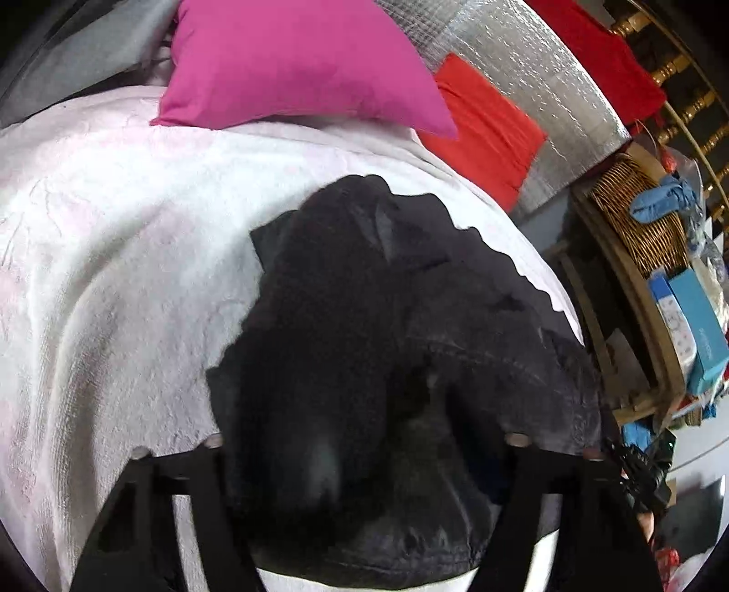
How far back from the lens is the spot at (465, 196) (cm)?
Depth: 46.1 centimetres.

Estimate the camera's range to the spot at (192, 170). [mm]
I'd say 168 millimetres.

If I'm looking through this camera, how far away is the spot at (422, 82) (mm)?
281 millimetres or so.

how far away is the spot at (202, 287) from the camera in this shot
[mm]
Roughly 141 millimetres from the viewpoint.

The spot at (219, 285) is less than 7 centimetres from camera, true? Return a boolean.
False

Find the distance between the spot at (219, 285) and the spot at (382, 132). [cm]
35.6 centimetres or so.

